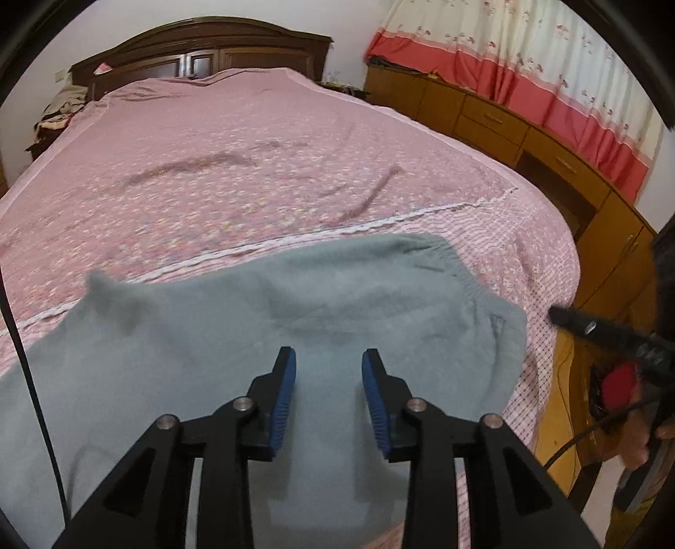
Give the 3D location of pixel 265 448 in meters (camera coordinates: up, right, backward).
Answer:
(-0.047, -0.018, -0.064)

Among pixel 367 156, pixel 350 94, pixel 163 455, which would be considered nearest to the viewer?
pixel 163 455

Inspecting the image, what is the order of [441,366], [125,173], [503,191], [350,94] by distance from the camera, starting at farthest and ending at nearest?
[350,94], [503,191], [125,173], [441,366]

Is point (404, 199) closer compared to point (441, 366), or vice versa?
point (441, 366)

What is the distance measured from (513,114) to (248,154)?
1.696 m

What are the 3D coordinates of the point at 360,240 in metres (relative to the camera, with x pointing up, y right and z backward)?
(0.038, 0.028, -0.202)

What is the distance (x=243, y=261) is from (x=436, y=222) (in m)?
0.217

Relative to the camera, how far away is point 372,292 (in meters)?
0.178

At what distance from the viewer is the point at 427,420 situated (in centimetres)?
6.7

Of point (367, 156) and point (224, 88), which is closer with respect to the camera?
point (367, 156)

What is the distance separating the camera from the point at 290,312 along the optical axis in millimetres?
158

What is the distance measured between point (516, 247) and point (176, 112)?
89.9cm

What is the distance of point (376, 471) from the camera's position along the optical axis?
117 millimetres

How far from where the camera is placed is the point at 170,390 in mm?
117

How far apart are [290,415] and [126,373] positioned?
102mm

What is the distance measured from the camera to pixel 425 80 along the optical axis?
55.68 inches

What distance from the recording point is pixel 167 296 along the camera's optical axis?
0.459 ft

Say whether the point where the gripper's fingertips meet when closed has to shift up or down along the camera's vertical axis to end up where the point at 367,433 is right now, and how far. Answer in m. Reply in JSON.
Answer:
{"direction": "down", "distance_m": 0.049}

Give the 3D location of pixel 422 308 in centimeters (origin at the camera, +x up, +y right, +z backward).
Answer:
(-1.5, 6.9, -17.6)

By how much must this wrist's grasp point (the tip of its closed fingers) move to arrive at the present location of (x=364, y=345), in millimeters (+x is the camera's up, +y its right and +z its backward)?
(-1, 24, -26)

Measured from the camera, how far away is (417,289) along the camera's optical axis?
0.607ft

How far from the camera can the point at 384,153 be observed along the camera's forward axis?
0.393 metres

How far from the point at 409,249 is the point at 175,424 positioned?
0.201 m

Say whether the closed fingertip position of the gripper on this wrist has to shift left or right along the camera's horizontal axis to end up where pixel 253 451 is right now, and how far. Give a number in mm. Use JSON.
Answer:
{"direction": "left", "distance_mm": 21}

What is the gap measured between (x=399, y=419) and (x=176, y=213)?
0.240 meters

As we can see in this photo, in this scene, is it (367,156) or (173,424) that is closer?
(173,424)

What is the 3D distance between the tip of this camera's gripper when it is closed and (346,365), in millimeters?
25
